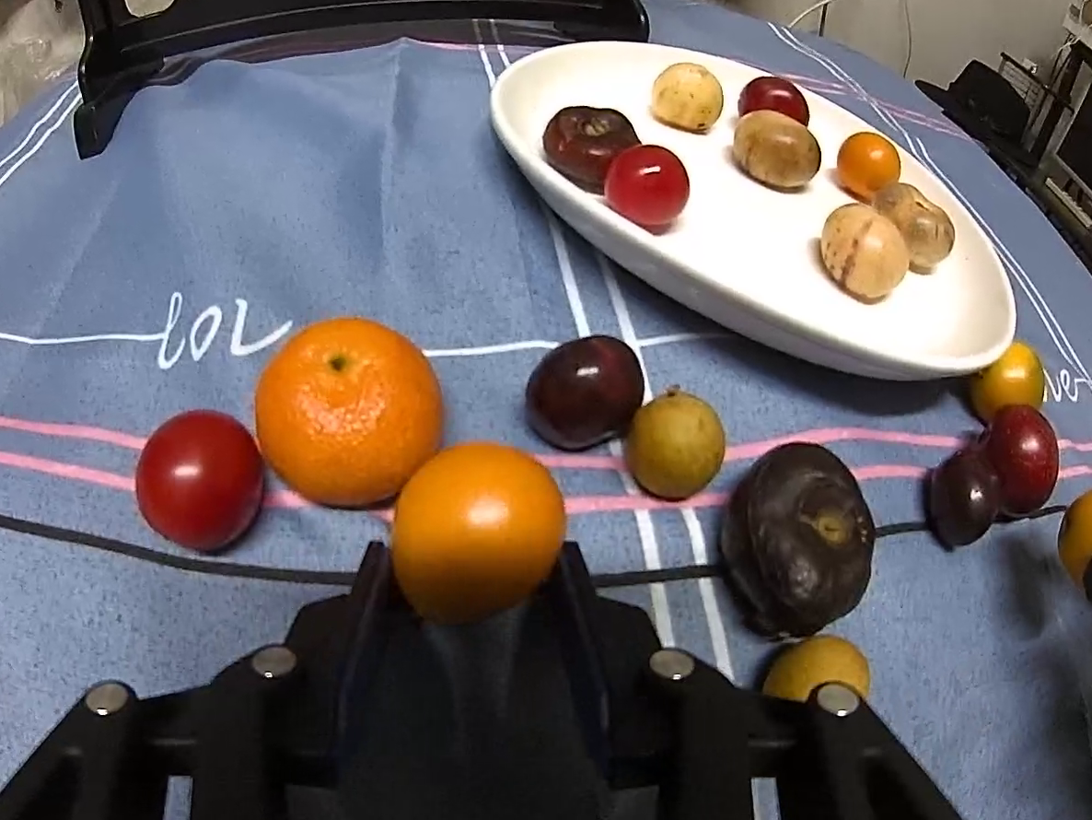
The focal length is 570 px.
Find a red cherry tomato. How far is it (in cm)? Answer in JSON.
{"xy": [201, 479], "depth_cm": 11.1}
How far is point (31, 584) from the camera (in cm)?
10.9
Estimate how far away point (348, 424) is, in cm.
11.7
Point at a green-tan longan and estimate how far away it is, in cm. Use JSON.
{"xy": [675, 444], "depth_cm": 12.5}
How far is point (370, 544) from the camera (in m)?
0.12
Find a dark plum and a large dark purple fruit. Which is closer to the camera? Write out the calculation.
Dark plum: at (586, 392), depth ≈ 13.4 cm
Large dark purple fruit: at (799, 539), depth ≈ 11.0 cm
Depths: 11.0 < 13.4
Closer: large dark purple fruit
